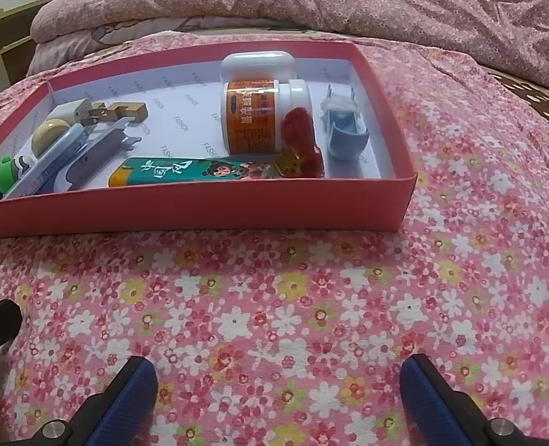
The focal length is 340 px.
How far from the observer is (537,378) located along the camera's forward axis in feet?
0.310

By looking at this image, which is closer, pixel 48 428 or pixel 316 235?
pixel 48 428

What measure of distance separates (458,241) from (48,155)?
22.0cm

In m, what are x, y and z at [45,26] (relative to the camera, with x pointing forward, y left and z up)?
(0.611, 0.591, 0.541)

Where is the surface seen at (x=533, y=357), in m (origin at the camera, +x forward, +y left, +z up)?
(0.101, -0.109, -0.052)

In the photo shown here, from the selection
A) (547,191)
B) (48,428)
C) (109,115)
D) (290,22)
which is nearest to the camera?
(48,428)

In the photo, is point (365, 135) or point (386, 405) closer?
point (386, 405)

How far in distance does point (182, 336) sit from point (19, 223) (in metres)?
0.115

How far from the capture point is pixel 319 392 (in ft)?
0.340

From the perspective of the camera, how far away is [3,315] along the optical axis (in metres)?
0.109

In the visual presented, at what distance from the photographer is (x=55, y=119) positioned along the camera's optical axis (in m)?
0.183

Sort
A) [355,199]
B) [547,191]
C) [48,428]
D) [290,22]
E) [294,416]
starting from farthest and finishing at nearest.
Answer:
[290,22] → [547,191] → [355,199] → [294,416] → [48,428]

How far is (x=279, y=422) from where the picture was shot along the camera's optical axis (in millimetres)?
98

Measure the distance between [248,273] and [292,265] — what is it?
0.061ft

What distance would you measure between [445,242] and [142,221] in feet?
0.457

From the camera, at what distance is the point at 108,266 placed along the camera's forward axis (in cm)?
14.1

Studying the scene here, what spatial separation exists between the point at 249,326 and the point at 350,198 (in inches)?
2.48

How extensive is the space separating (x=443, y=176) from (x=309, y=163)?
0.080 metres

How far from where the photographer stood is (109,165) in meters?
0.186

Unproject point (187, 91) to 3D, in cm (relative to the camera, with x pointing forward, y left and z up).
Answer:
(24.5, 6.7, 10.5)

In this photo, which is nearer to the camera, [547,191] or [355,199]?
[355,199]

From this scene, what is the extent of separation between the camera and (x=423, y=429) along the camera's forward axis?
0.261 feet

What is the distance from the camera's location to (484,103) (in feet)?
0.905
